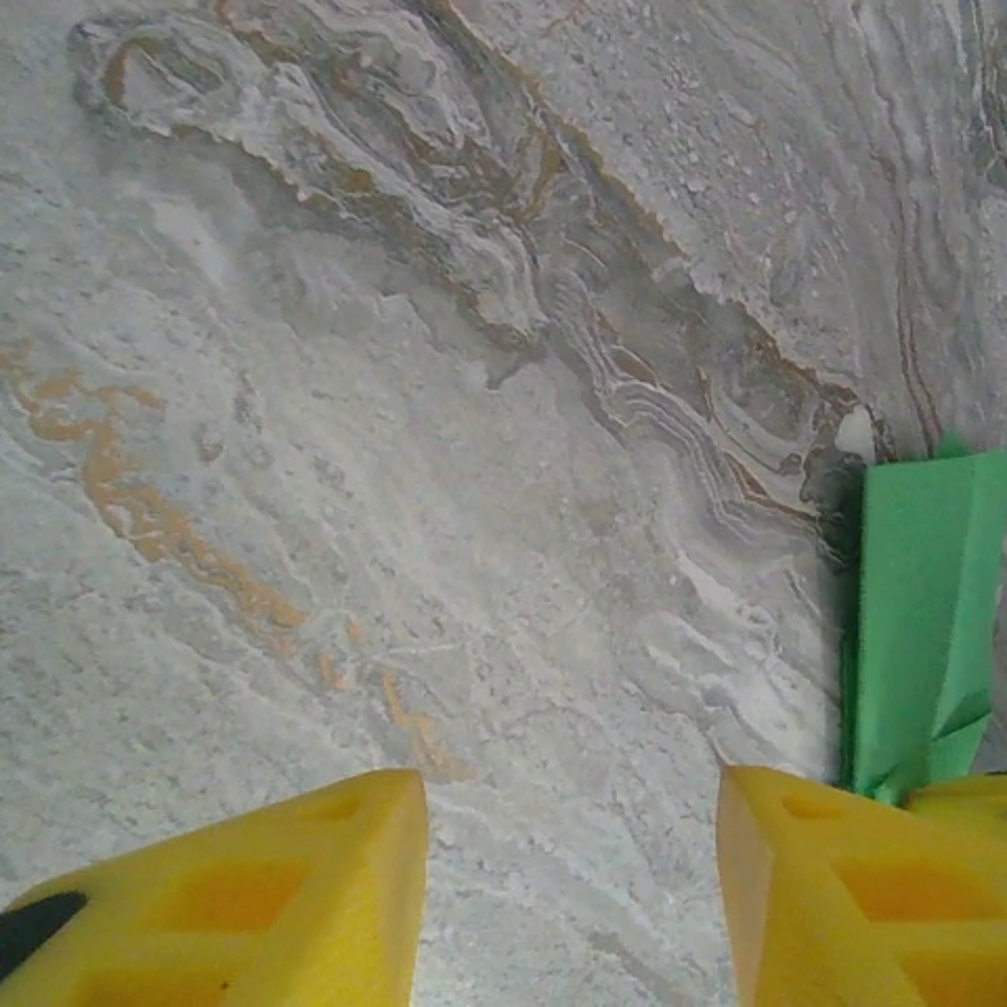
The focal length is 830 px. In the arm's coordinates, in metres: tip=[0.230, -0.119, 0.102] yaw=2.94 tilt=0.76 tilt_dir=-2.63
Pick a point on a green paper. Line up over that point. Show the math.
Green paper: pixel (936, 515)
Spot straight below the gripper: (309, 687)
Offset right in the picture ≈ 0.207 m
Offset up in the picture ≈ 0.035 m
Picture right, in the arm's axes = (cos(yaw), sin(yaw)) = (cos(2.94), sin(2.94)) = (-0.980, 0.200)
Picture up, in the arm's axes = (-sin(yaw), cos(yaw)) = (-0.200, -0.980)
Move = offset right * picture right + offset up * picture up = 0.207 * (-0.980, 0.200) + 0.035 * (-0.200, -0.980) = (-0.210, 0.007) m
New position = tip + move = (0.230, -0.119) + (-0.210, 0.007) = (0.020, -0.112) m
Distance to move = sqrt((-0.210)^2 + 0.007^2) = 0.210 m
Already lined up (within 0.02 m)? 0.210 >= 0.02, so no
